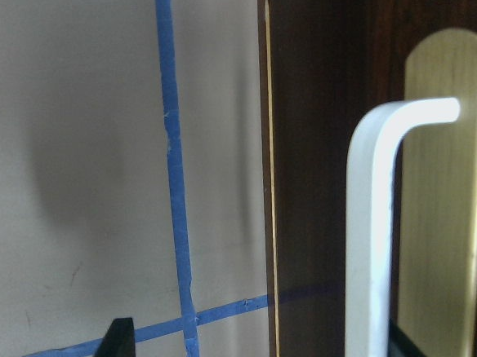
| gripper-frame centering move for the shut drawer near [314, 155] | 41 mm right, 70 mm up. |
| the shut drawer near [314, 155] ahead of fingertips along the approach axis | 60 mm. |
